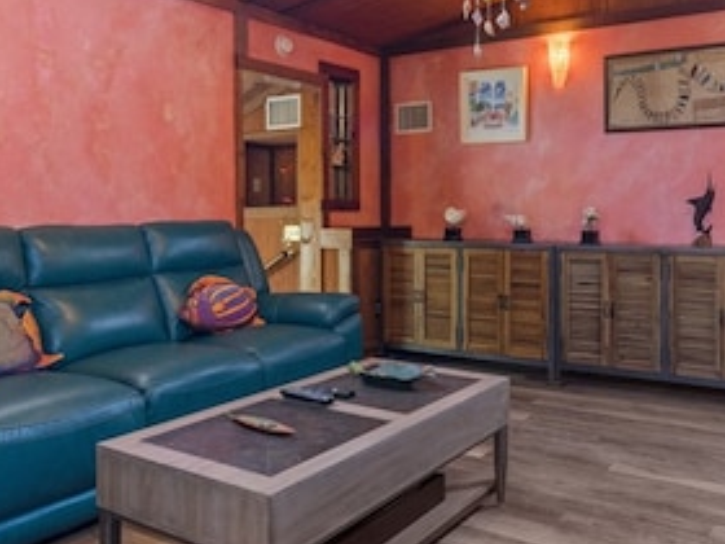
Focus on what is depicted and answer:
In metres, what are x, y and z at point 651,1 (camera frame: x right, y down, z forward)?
(1.99, -1.86, 3.98)

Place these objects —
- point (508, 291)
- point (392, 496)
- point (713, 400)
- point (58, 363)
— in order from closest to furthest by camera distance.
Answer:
1. point (392, 496)
2. point (58, 363)
3. point (713, 400)
4. point (508, 291)

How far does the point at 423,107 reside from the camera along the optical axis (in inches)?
203

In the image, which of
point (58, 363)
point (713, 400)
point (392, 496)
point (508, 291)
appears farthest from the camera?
point (508, 291)

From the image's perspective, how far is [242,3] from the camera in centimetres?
425

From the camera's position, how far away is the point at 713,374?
3.53 meters

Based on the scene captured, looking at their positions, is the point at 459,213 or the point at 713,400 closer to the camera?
the point at 713,400

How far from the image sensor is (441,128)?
5088 millimetres

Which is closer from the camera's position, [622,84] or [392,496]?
[392,496]

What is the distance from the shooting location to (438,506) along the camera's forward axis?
2366mm

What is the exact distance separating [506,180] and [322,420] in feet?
10.5

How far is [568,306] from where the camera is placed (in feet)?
13.3

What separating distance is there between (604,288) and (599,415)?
838 mm

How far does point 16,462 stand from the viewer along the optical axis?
2221 mm

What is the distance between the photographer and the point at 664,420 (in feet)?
10.8

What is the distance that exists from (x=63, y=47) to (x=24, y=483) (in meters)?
2.21

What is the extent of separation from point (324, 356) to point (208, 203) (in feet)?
4.83

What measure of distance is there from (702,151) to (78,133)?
12.2 feet

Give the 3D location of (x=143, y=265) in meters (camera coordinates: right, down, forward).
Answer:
(-1.05, -0.06, 3.48)

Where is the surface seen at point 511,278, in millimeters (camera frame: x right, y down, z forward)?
(1040, 27, 4253)

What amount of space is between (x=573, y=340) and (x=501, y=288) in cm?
59

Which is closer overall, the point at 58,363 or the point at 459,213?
the point at 58,363

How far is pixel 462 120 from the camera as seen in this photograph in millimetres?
4948
